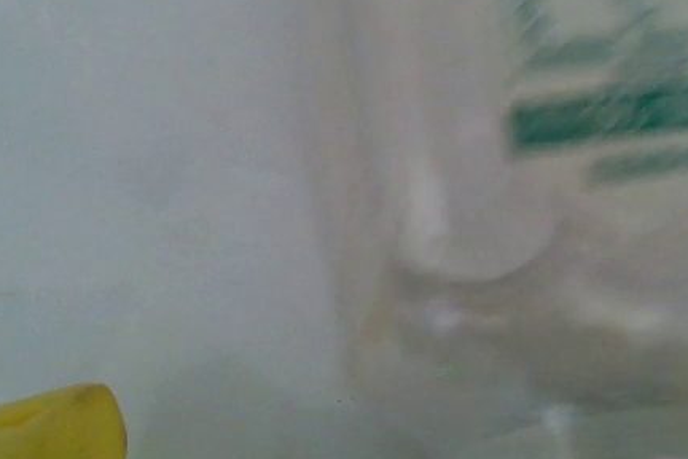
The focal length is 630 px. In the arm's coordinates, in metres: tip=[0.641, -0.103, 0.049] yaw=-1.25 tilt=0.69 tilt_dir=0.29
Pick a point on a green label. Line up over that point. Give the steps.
Green label: at (583, 120)
Spot straight below the gripper: (432, 403)
Offset right in the picture ≈ 0.028 m
Offset up in the picture ≈ 0.051 m
Picture right, in the arm's axes = (cos(yaw), sin(yaw)) = (cos(-1.25), sin(-1.25)) = (0.315, -0.949)
Picture up, in the arm's axes = (-sin(yaw), cos(yaw)) = (0.949, 0.315)
Move = offset right * picture right + offset up * picture up = 0.028 * (0.315, -0.949) + 0.051 * (0.949, 0.315) = (0.057, -0.011) m
New position = tip + move = (0.641, -0.103) + (0.057, -0.011) = (0.698, -0.114) m
Length of the move = sqrt(0.057^2 + (-0.011)^2) = 0.058 m
Lined up before the move (within 0.02 m)? 0.058 >= 0.02, so no
